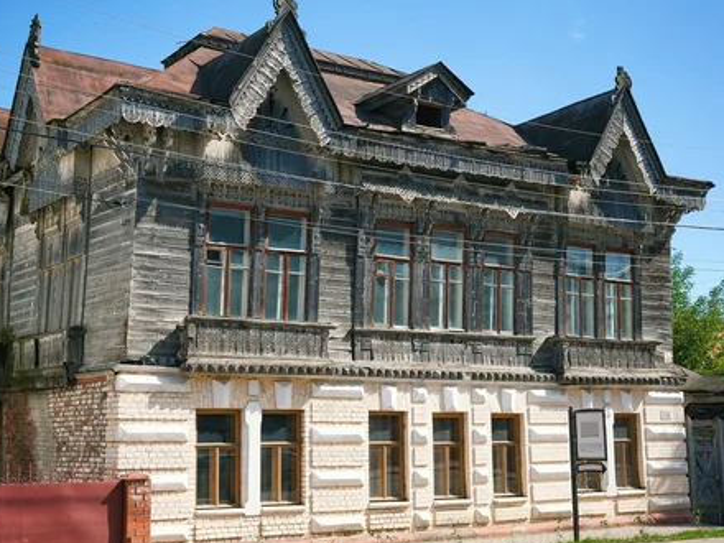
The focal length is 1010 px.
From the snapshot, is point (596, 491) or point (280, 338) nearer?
point (280, 338)

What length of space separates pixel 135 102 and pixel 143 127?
0.54m

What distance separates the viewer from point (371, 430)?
67.7 feet

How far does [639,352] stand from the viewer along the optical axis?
2476 cm

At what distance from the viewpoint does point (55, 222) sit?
21035 millimetres

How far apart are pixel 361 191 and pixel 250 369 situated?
463cm

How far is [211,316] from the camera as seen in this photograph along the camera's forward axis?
1842 cm

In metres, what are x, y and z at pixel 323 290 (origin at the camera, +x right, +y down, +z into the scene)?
(-0.78, 0.38, 20.30)

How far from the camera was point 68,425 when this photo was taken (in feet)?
62.1

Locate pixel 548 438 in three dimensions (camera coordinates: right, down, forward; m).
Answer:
(4.17, 3.74, 22.82)

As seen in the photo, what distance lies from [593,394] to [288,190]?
8.94 metres

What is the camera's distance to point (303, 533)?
62.6ft

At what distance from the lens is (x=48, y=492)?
14191 mm

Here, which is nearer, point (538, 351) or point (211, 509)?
point (211, 509)

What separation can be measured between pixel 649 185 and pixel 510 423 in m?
6.87

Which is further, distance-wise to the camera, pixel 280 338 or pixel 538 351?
pixel 538 351

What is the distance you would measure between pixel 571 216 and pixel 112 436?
473 inches

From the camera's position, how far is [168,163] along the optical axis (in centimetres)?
1840

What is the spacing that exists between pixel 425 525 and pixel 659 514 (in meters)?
6.66

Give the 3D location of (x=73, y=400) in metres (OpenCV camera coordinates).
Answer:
(-5.46, 2.44, 18.85)

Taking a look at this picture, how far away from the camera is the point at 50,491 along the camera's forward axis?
559 inches
